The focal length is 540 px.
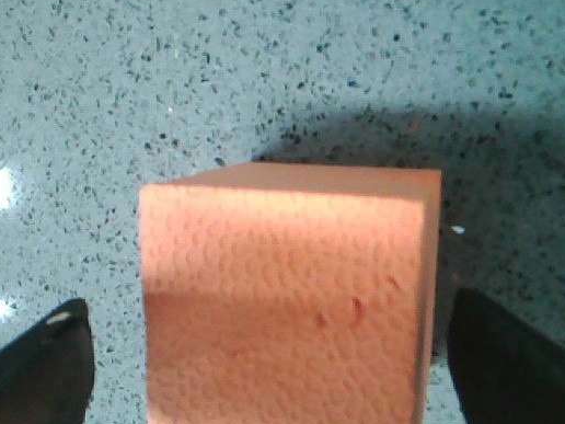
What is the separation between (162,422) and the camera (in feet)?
0.40

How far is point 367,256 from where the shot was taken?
0.331ft

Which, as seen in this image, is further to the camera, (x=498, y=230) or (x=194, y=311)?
(x=498, y=230)

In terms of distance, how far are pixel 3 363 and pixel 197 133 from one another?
104mm

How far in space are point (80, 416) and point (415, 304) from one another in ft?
0.23

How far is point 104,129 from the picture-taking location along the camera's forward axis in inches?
7.39

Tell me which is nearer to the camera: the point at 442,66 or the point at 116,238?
the point at 442,66

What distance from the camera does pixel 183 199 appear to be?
11.1 cm

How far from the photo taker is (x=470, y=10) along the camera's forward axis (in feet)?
0.48

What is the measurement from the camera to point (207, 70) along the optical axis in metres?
0.17

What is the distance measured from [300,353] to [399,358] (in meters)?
0.02

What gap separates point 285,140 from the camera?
168 mm

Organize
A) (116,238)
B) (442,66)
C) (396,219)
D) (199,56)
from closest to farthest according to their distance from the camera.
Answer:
(396,219), (442,66), (199,56), (116,238)

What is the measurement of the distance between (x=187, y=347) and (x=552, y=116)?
11.0 cm

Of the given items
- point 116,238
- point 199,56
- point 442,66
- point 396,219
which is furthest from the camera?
point 116,238

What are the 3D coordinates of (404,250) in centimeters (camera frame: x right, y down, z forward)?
(2.2, 0.7, 9.9)

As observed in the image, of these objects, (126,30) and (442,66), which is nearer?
(442,66)

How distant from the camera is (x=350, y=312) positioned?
0.340 feet

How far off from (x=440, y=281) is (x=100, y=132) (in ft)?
0.41

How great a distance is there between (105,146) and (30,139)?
33 mm

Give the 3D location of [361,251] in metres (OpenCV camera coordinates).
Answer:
(0.015, 0.007, 0.101)

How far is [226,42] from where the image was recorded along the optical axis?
16.8cm

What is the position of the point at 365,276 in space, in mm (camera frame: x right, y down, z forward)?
(15, 12, 102)
